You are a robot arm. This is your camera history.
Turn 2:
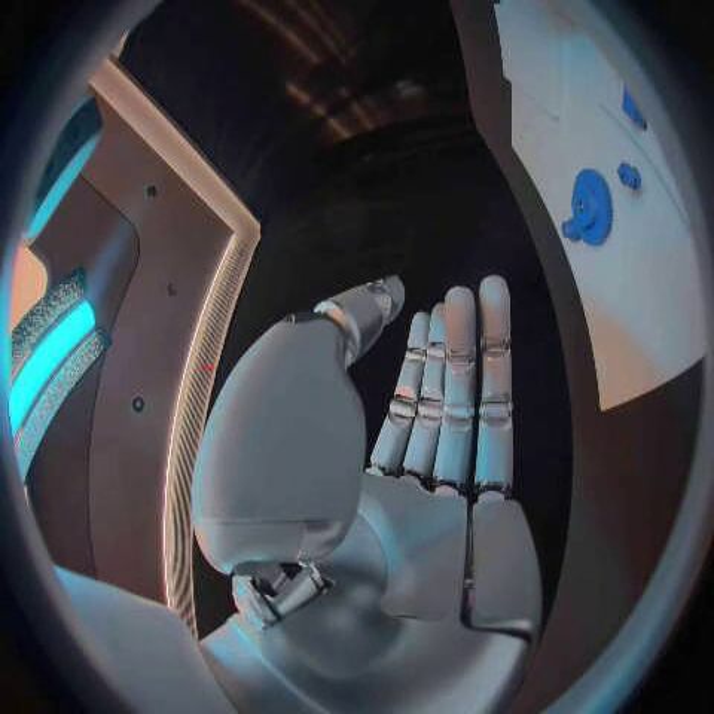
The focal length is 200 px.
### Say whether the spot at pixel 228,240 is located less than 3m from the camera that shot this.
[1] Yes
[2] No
[1]

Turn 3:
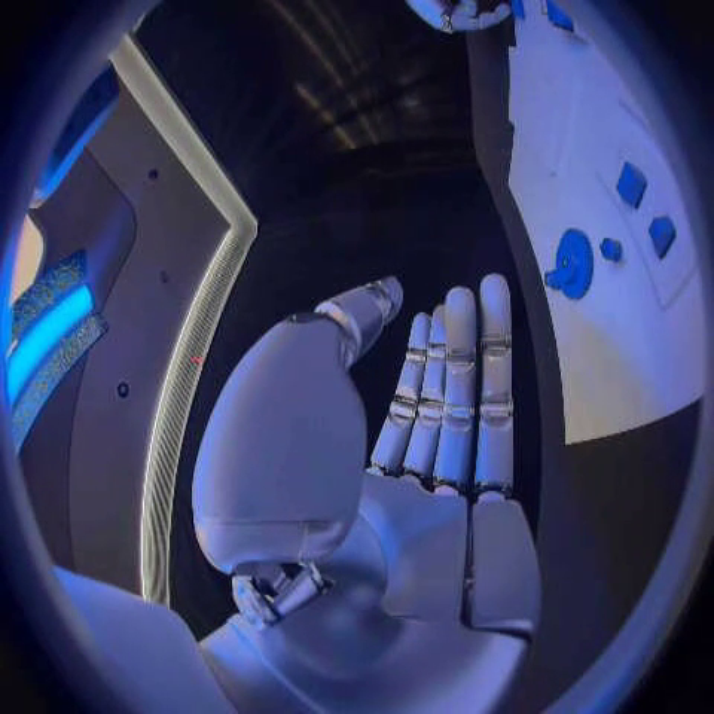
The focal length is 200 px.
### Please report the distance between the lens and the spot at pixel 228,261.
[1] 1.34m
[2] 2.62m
[1]

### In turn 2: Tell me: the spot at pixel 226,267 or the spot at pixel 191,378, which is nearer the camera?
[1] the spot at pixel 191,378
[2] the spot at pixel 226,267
[1]

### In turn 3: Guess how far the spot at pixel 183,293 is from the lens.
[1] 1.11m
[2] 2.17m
[1]

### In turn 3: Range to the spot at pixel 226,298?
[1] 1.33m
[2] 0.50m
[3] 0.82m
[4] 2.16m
[1]

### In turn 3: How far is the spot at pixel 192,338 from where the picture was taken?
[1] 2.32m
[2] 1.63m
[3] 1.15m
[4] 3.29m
[3]

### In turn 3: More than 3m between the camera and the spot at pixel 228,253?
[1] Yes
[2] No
[2]

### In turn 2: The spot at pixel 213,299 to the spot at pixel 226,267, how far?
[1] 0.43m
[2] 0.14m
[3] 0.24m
[3]

